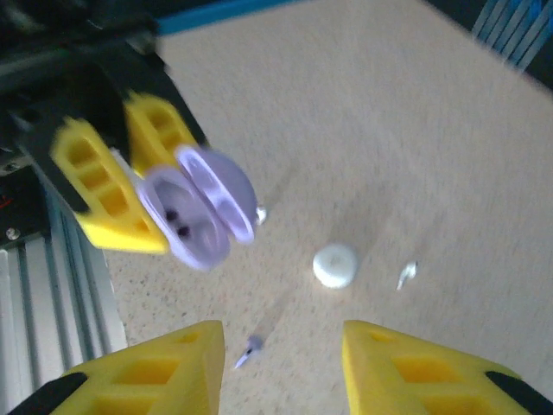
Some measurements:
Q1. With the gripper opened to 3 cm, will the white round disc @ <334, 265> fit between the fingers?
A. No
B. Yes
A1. A. No

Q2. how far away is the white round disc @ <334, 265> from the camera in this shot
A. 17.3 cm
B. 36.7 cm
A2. B. 36.7 cm

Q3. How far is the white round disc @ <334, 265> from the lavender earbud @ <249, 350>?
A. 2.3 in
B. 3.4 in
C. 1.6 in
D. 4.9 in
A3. D. 4.9 in

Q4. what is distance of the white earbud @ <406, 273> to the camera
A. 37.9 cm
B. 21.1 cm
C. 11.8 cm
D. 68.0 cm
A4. A. 37.9 cm

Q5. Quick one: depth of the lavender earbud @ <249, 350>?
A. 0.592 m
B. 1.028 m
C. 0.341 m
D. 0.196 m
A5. C. 0.341 m

